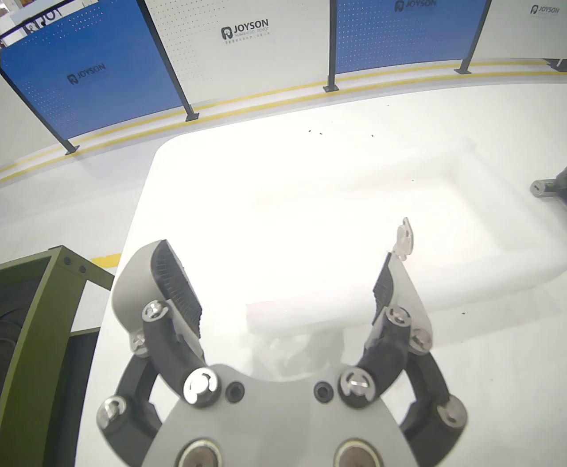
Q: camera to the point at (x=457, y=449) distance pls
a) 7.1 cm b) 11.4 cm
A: b
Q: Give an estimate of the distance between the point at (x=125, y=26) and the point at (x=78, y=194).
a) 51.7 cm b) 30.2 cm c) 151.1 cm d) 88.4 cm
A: c
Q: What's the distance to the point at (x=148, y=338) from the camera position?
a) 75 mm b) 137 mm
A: a
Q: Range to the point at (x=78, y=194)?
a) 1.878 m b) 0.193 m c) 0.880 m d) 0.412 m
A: a
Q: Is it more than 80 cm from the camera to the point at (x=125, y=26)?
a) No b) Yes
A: b
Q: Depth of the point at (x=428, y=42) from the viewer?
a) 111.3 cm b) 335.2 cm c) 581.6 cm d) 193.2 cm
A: d
